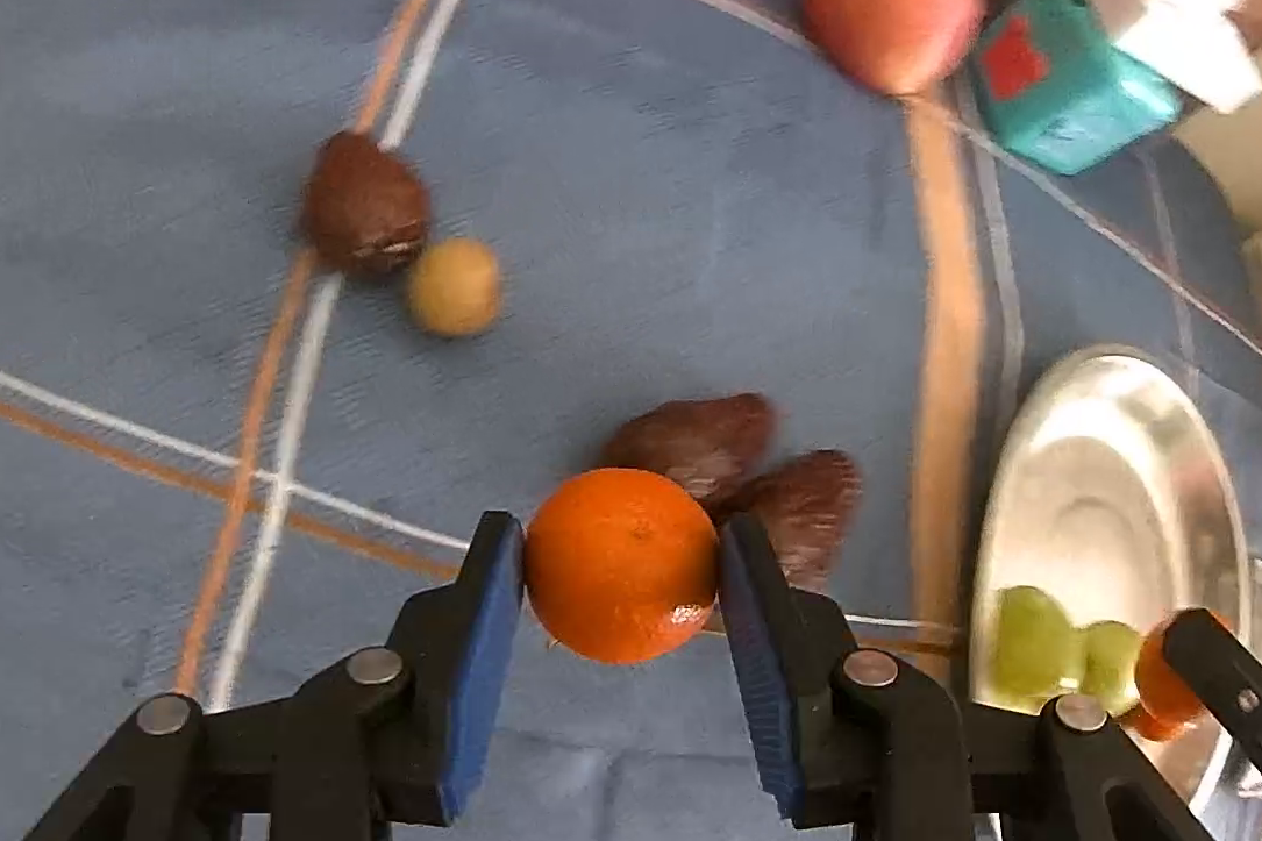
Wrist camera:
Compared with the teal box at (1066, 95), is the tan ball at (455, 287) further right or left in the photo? left
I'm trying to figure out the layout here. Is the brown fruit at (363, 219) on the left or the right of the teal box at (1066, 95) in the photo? left
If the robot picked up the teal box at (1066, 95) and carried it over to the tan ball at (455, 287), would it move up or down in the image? down
